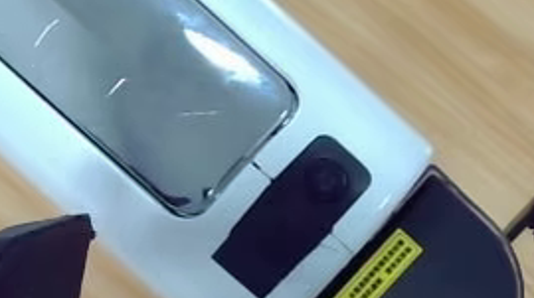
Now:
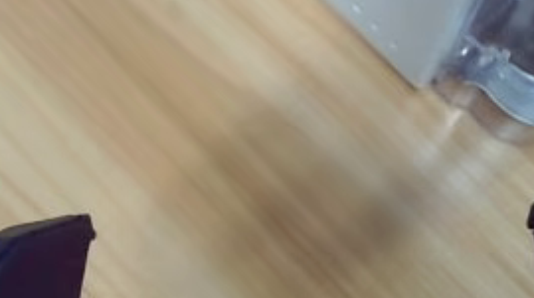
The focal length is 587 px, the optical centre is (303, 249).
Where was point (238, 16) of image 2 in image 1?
[106, 273]
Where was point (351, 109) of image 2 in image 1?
out of view
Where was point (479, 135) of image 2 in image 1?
out of view
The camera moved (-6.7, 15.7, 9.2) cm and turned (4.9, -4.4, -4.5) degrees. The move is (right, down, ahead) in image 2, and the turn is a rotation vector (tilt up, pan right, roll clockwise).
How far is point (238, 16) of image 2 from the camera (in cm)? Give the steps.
Match in image 1: (106, 273)
Lens distortion: small
With the camera's turn undone = (106, 273) rotated by (-4.9, 4.4, 4.5) degrees = (151, 309)
Parallax in y = 309 - 16 = 293 px
Pixels from centre = 309 - 249 = 60 px
Depth = (focal length × move down - pixels from centre × move ahead) / parallax = (587 × 15.7 - 60 × 9.2) / 293 = (9215.9 - 552) / 293 = 8663.9 / 293 = 29.6 cm
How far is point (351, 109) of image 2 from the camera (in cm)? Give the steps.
Match in image 1: out of view, so can't triangulate
Estimated depth ≈ 28.8 cm
